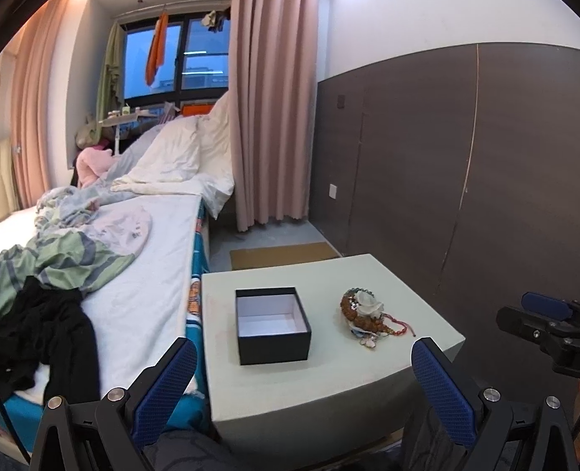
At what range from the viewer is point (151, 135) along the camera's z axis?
1686 mm

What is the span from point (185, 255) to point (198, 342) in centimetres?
32.0

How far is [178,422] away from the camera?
0.24m

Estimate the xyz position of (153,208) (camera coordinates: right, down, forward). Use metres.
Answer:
(-0.607, -0.132, 1.031)

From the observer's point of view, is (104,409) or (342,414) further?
(342,414)

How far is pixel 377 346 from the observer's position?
378 mm

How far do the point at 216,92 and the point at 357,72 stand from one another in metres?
1.78

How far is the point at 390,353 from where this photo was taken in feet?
1.18

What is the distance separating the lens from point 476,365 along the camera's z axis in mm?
624

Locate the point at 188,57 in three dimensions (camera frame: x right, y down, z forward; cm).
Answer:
(-114.9, -203.1, 222.0)

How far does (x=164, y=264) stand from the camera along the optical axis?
1.941 ft

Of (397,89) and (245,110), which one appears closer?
(397,89)

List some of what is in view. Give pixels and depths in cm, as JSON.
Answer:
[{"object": "open black box", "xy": [273, 325], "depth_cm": 41.8}, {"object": "bed", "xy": [142, 283], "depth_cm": 50.7}, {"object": "dark panelled wall", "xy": [468, 174], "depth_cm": 68.8}, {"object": "pale low table", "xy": [326, 375], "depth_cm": 32.3}]

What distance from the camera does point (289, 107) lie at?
171.3 cm

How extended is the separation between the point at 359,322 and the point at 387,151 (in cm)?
97.5

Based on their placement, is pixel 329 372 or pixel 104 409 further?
pixel 329 372

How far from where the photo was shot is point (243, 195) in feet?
5.67

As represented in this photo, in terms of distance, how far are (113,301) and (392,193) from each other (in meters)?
1.13
